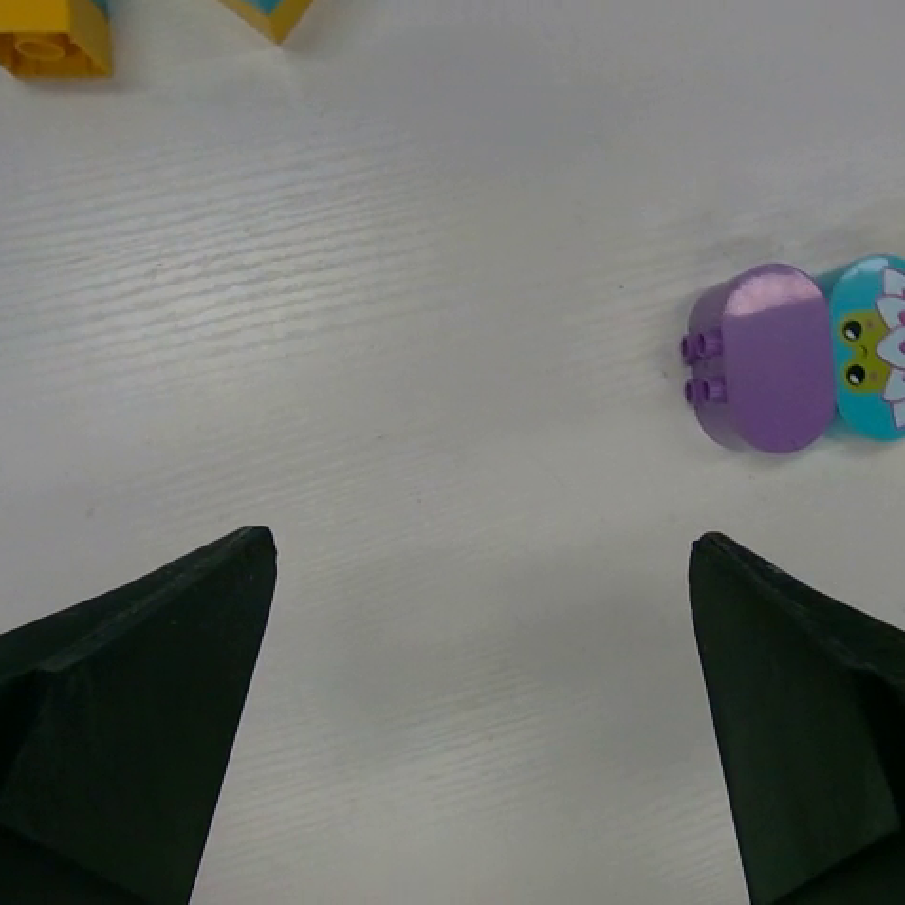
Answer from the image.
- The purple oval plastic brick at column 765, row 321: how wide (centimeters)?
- It's about 4.7 centimeters across.
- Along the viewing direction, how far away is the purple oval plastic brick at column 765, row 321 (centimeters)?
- The purple oval plastic brick at column 765, row 321 sits about 24.3 centimeters away.
